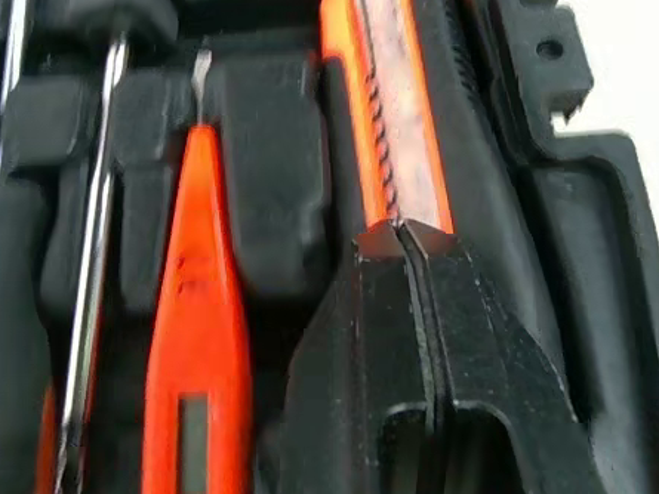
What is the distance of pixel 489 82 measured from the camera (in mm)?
112

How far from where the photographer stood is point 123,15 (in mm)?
124

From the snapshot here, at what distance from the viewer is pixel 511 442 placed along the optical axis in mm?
56

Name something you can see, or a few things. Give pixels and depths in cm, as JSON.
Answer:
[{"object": "orange-black utility knife", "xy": [388, 92], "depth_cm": 11.5}]

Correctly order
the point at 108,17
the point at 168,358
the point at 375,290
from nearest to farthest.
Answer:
the point at 375,290 < the point at 168,358 < the point at 108,17

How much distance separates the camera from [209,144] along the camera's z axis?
0.378 ft

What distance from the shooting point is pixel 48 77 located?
0.122m

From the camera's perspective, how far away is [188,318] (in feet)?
0.342

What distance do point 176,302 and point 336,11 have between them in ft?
0.229

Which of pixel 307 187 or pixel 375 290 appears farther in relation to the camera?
pixel 307 187

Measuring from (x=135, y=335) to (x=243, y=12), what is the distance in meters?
0.077

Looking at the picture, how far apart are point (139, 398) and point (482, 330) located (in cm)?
7.0

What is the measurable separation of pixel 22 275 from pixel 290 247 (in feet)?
0.168

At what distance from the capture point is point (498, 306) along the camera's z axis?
76 millimetres

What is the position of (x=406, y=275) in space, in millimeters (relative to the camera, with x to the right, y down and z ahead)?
(11, 4, 82)

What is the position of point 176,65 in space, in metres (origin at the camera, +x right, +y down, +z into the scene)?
(-0.035, -0.042, 0.135)

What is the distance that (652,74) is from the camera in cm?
13.3

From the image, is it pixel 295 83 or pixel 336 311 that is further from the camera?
pixel 295 83
